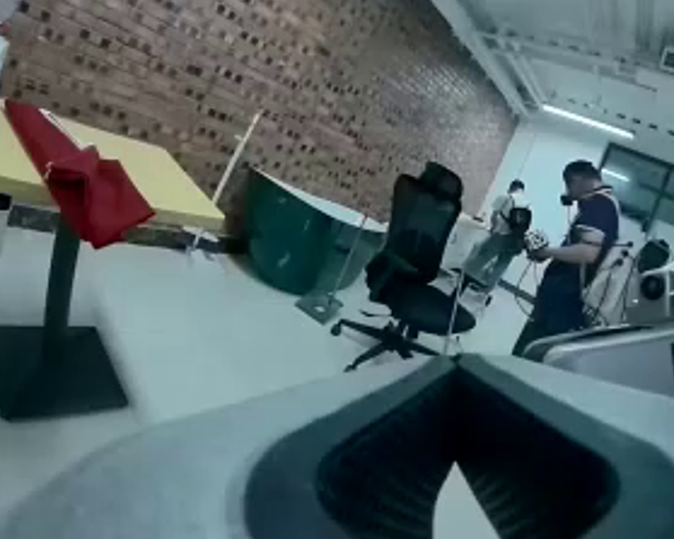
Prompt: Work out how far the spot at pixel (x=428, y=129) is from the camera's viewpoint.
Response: around 341.2 centimeters

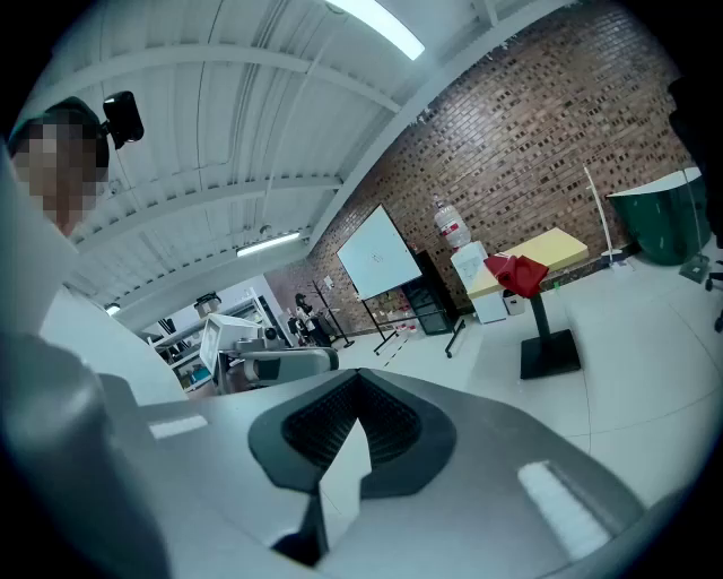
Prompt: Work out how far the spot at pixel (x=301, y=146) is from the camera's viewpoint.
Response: around 174.0 centimeters

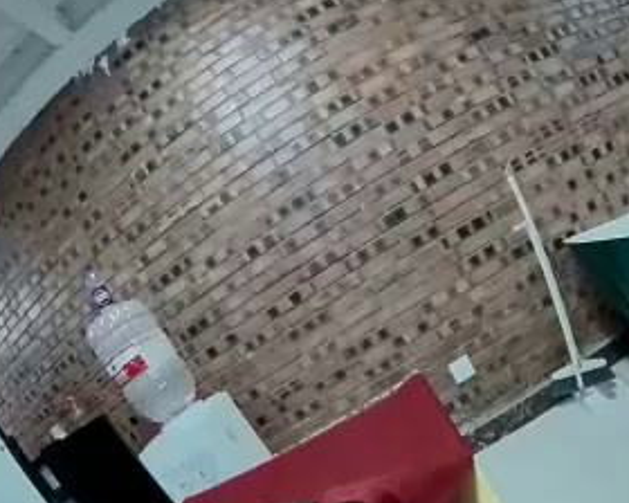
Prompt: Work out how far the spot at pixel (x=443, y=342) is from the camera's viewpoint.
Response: around 126.3 centimeters

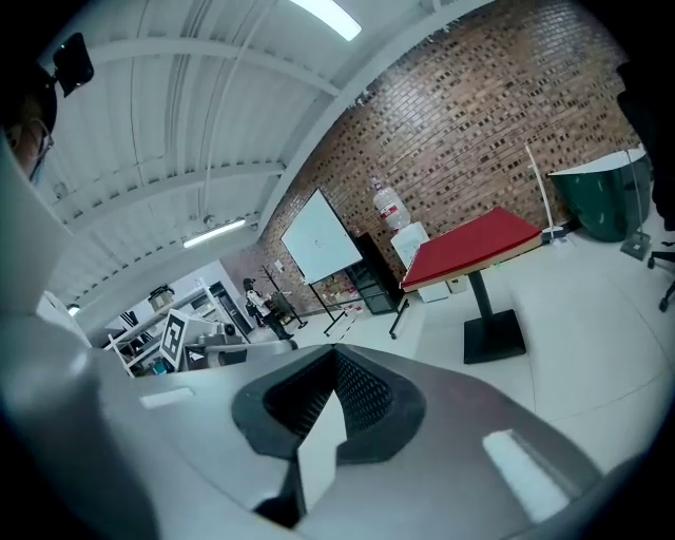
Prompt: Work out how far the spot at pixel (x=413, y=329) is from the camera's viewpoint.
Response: around 145.4 centimeters

